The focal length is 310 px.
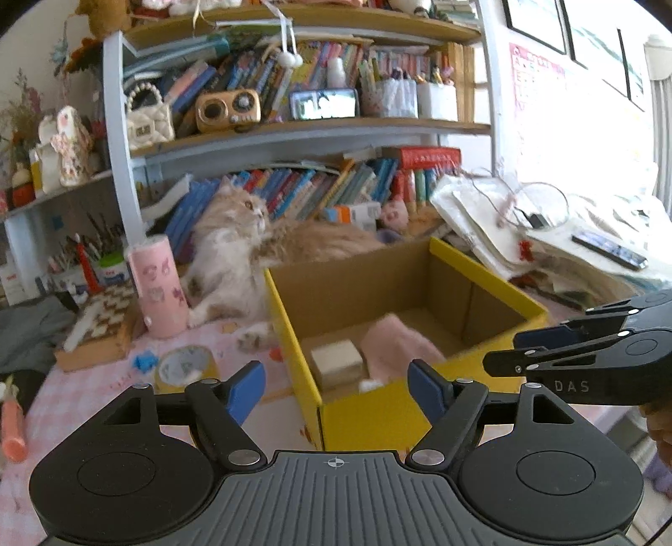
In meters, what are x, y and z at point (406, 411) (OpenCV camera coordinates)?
(0.053, 0.094, 0.226)

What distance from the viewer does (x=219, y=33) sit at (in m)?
0.438

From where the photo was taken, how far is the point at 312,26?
558 mm

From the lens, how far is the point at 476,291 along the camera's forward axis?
0.356 metres

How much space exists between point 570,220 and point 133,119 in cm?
93.9

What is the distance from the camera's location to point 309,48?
578mm

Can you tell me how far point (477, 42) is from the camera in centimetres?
63.4

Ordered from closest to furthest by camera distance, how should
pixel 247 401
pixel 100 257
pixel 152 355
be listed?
pixel 247 401 < pixel 152 355 < pixel 100 257

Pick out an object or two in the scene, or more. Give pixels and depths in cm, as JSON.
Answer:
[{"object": "long-haired cat", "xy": [235, 252], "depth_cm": 53.6}, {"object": "pale block", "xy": [336, 361], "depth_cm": 34.6}, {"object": "yellow cardboard box", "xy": [487, 273], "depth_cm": 33.2}, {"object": "tape roll", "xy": [185, 368], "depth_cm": 37.9}, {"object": "pink cylinder", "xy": [158, 286], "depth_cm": 44.2}]

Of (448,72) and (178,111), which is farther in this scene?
(448,72)

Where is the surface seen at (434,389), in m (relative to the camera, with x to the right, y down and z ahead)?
(0.035, 0.036, 0.107)

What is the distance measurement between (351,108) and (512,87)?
3.116 ft

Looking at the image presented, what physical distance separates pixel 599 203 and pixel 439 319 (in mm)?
1527

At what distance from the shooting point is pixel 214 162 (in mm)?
775

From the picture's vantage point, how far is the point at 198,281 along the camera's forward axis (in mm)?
557

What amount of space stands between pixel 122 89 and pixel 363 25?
0.586 m

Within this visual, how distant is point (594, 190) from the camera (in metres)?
1.371
